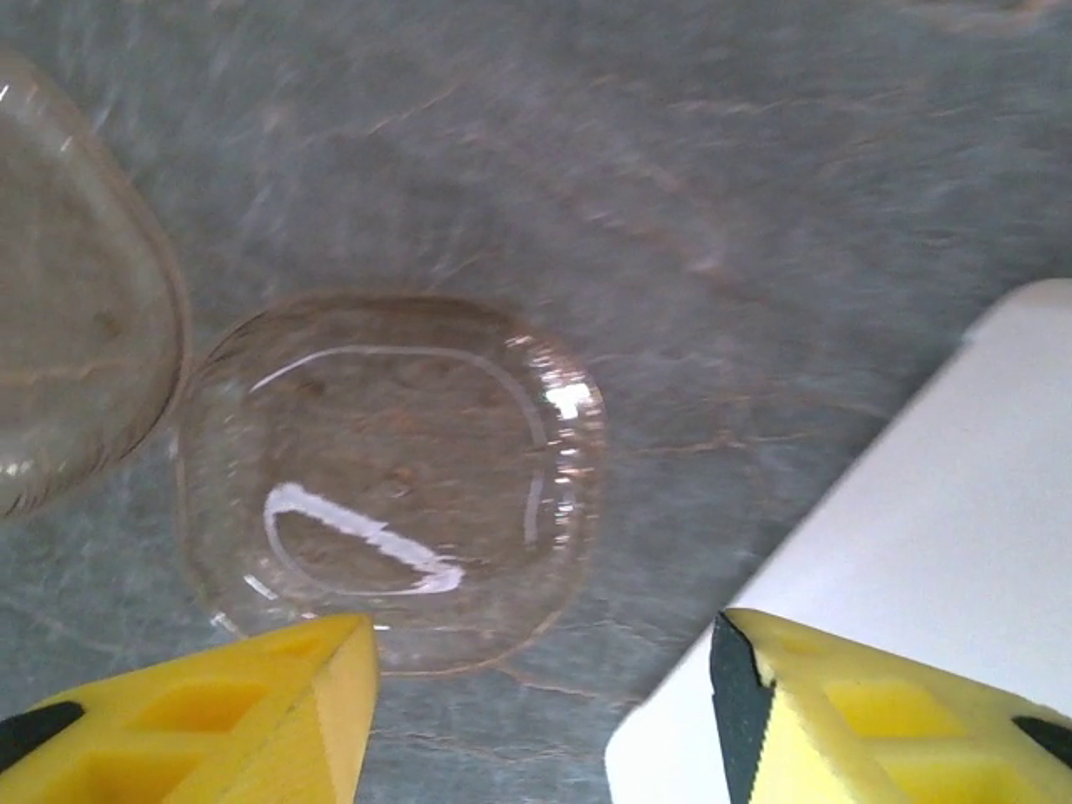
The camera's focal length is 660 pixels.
The breadth of the plate is about 15.4 centimeters.
